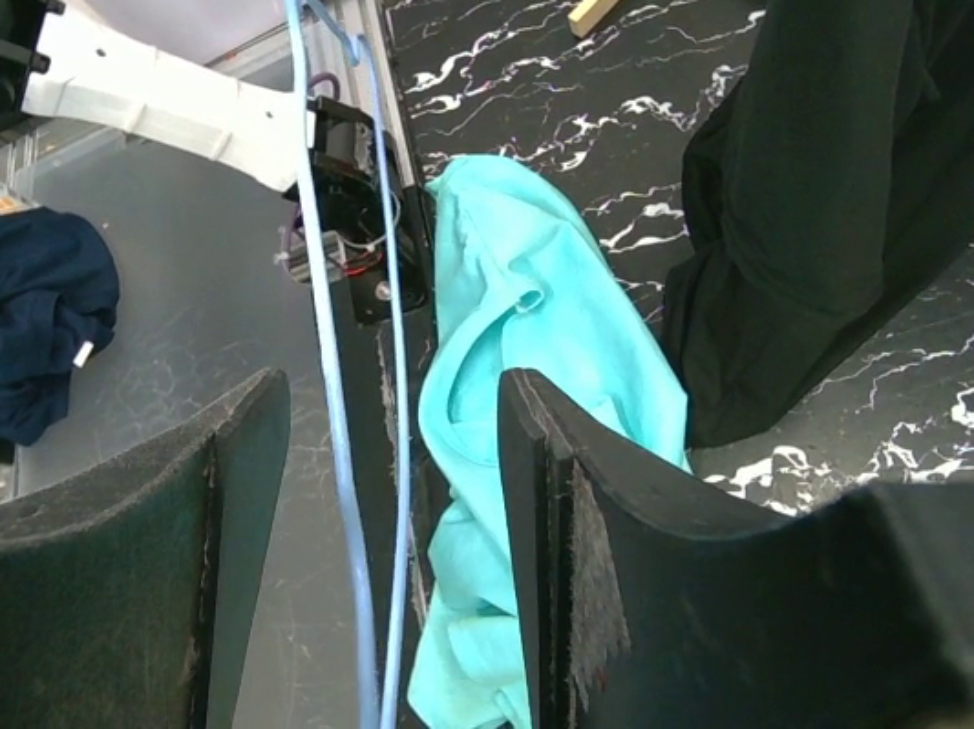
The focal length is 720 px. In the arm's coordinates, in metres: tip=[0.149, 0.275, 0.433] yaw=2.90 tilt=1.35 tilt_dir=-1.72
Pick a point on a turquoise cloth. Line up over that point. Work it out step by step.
Turquoise cloth: at (530, 298)
Going straight down, the gripper lands at: (635, 560)
Gap right in the picture ≈ -0.048 m
Gap up in the picture ≈ 0.185 m
Picture right, in the arm's axes = (cos(yaw), sin(yaw)) = (cos(2.90), sin(2.90)) = (-0.971, 0.239)
Picture up, in the arm's axes = (-sin(yaw), cos(yaw)) = (-0.239, -0.971)
Move = gap right · picture right + gap up · picture up = -0.048 · (-0.971, 0.239) + 0.185 · (-0.239, -0.971) = (0.002, -0.191) m
Target = tip + move = (0.149, 0.275) + (0.002, -0.191) = (0.151, 0.084) m
Distance to move = √(0.002² + (-0.191)²) = 0.191 m
Lined up before the move (within 0.02 m)? 0.191 ≥ 0.02, so no
